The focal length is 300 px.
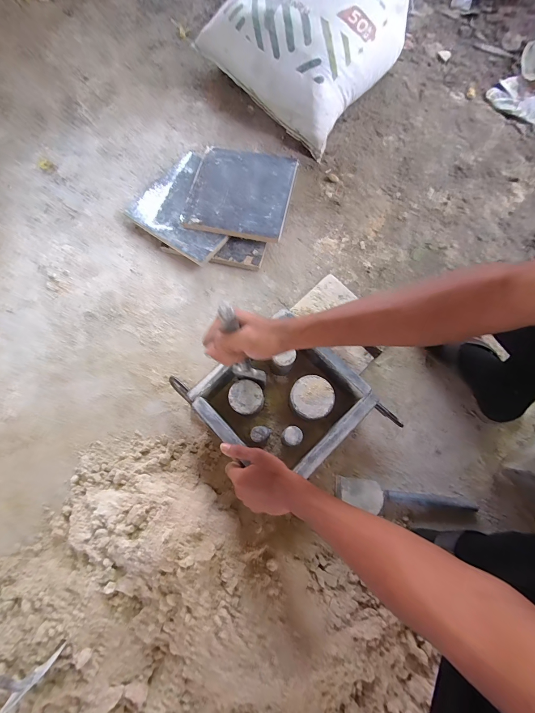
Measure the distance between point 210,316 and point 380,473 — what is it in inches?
19.24

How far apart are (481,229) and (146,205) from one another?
2.695ft

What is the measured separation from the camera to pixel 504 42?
938 millimetres

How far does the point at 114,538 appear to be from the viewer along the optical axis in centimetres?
48.8

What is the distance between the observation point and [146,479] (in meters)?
0.555

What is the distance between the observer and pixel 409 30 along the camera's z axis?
92.8 cm

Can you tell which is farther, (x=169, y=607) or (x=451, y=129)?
(x=451, y=129)

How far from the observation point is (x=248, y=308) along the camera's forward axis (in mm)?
689

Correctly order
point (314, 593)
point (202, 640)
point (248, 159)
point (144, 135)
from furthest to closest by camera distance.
point (144, 135) → point (248, 159) → point (314, 593) → point (202, 640)

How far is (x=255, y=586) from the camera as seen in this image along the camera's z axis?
486 millimetres

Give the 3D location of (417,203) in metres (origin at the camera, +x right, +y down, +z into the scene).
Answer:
(0.378, -0.384, 0.753)

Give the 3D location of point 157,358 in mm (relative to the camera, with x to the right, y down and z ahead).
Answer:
(-244, 4, 662)

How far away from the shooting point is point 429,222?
740 millimetres

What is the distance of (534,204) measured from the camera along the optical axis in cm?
75.7

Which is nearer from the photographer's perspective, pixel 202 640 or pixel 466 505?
pixel 202 640

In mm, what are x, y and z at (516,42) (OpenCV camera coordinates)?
(776, -979, 933)

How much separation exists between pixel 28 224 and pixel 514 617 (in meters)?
1.071

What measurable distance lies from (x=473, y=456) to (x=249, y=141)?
0.931m

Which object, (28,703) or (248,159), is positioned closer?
(28,703)

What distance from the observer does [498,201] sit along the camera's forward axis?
752 millimetres

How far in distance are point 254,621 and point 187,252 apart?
711 millimetres

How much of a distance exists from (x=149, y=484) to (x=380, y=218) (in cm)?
79.0

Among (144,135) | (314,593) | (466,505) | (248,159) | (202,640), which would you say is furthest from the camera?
(144,135)
